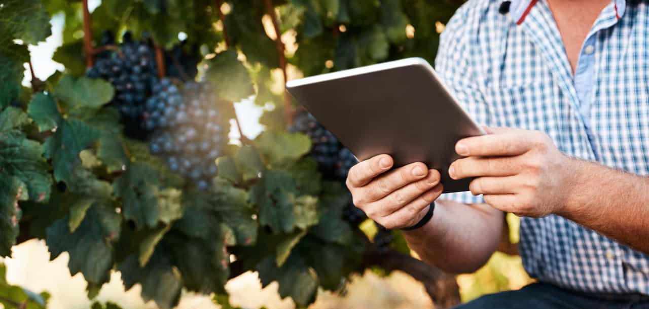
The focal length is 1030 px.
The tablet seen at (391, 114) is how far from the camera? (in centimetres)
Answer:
103.8 cm from the camera.
